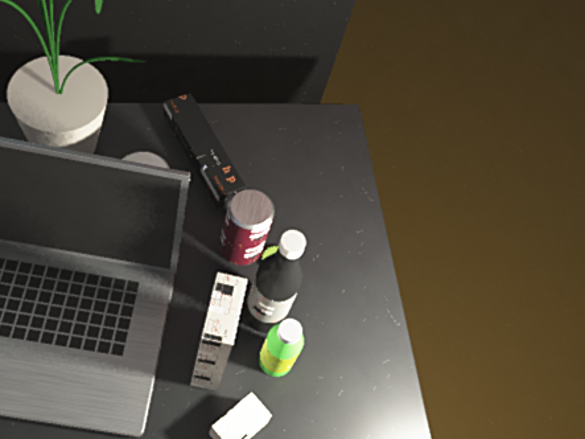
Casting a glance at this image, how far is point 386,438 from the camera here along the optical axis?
1.053m

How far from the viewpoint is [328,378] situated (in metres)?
1.079

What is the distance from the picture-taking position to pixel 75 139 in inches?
42.64

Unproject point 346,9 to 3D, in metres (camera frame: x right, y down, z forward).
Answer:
(0.099, -0.385, 1.386)

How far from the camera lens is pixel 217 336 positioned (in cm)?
88.2

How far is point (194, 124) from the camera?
120.2 cm

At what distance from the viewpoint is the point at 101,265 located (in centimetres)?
108.5

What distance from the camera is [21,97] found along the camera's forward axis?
106.4cm

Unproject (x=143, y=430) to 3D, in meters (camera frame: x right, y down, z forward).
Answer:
(-0.195, 0.274, 0.987)

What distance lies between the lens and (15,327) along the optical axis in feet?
3.339

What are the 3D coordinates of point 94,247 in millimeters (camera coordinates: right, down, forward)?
(-280, 40, 1065)

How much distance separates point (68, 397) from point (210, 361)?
0.204 m

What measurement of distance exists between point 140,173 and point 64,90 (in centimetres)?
24.4

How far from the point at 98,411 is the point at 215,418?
15.5 cm

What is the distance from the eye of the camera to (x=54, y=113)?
1.061 metres

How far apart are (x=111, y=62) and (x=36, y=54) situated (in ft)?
0.446
